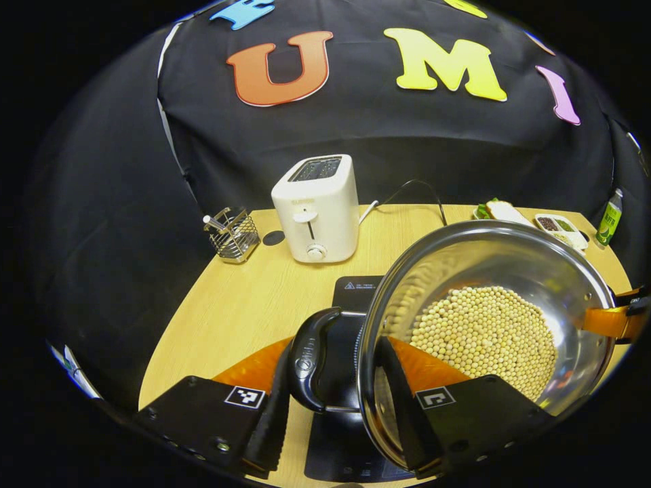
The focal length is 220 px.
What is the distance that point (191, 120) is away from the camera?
465mm

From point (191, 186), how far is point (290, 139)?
1.216 feet

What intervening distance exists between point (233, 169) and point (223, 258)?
34.5cm

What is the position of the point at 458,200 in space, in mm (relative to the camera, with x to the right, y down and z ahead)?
(403, -155, 560)

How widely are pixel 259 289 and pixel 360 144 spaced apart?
459 mm

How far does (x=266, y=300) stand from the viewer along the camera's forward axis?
326mm

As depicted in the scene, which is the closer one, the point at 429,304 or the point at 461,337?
the point at 461,337

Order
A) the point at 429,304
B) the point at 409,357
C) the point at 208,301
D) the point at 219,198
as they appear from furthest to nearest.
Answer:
the point at 219,198 → the point at 208,301 → the point at 429,304 → the point at 409,357

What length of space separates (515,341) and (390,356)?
163 millimetres

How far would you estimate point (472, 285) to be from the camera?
20.2 cm

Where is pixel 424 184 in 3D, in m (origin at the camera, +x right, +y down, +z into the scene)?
(0.276, -0.195, 0.547)

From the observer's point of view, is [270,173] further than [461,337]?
Yes

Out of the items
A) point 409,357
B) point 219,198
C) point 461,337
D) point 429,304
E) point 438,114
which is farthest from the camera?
point 219,198

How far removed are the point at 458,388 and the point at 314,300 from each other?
27.0cm

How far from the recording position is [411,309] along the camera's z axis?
18.5 centimetres

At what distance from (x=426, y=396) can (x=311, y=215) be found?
0.921ft

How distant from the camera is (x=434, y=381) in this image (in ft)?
0.227

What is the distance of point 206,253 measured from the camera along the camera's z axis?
69.2 cm

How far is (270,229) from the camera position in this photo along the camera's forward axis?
0.502m

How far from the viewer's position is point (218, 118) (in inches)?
18.54

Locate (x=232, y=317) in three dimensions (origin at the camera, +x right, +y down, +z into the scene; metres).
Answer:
(-0.150, 0.130, 0.303)

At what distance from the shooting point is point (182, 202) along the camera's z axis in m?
0.580

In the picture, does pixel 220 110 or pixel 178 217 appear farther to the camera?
pixel 178 217
